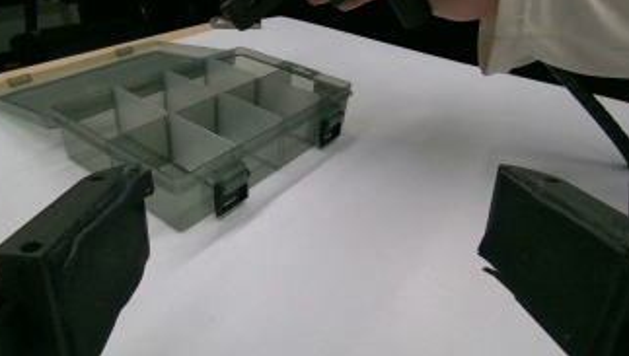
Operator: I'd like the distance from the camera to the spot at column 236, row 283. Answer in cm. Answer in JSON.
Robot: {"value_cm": 22.7}
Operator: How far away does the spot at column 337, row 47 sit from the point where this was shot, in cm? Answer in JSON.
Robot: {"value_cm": 59.3}
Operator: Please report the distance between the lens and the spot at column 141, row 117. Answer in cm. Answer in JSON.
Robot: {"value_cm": 30.5}
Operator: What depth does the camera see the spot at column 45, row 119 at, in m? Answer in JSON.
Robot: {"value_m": 0.312}
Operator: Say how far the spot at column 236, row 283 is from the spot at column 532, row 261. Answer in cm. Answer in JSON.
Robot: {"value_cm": 16.7}
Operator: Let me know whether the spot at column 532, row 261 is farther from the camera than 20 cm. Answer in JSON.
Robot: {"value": false}
